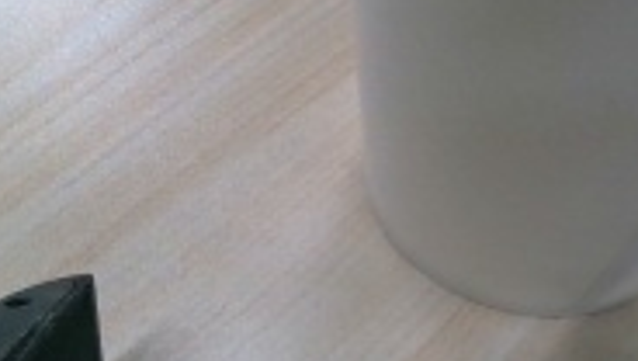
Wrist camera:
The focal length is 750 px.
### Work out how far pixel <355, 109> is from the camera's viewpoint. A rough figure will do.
5 inches.

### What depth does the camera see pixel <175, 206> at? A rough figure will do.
5 inches.

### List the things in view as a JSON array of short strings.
["pale grey or white cup-like object", "black gripper part", "light wood-grain surface"]

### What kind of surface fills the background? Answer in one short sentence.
It is a light-coloured surface with a wood-grain pattern, probably a tabletop.

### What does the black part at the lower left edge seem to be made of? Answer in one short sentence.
It seems to be made of hard black plastic, or possibly painted metal.

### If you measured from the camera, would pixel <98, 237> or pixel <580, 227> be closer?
Pixel <580, 227>.

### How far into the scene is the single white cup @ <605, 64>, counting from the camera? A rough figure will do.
3 inches.

